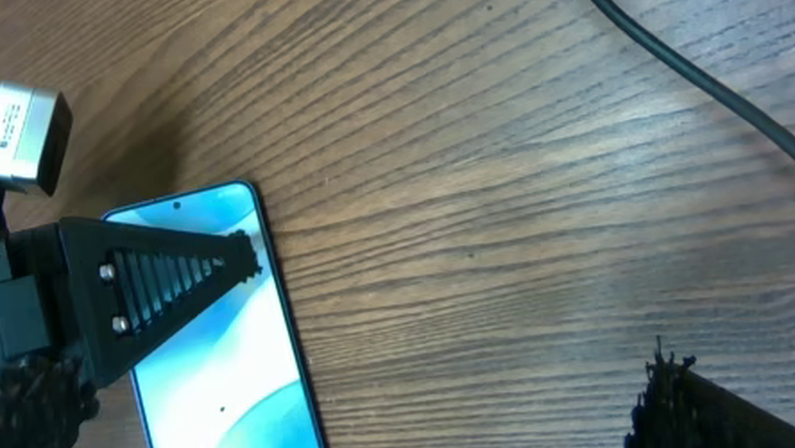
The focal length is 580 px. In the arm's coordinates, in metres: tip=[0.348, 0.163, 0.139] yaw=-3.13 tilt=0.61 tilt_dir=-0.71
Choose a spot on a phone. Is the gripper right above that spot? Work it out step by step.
Phone: at (228, 407)
Spot straight below the gripper: (544, 254)
Error right in the picture ≈ -0.149 m
Error up in the picture ≈ -0.087 m
Picture right, in the arm's axes = (cos(yaw), sin(yaw)) = (cos(-3.13), sin(-3.13)) = (-1.000, -0.012)
Picture up, in the arm's axes = (-sin(yaw), cos(yaw)) = (0.012, -1.000)
Move = error right · picture right + error up · picture up = -0.149 · (-1.000, -0.012) + (-0.087) · (0.012, -1.000) = (0.148, 0.089) m
Goal = tip + move = (0.348, 0.163) + (0.148, 0.089) = (0.496, 0.252) m
Distance to move = √(0.148² + 0.089²) = 0.173 m
Lined up (within 0.02 m)? 0.173 ≥ 0.02, so no
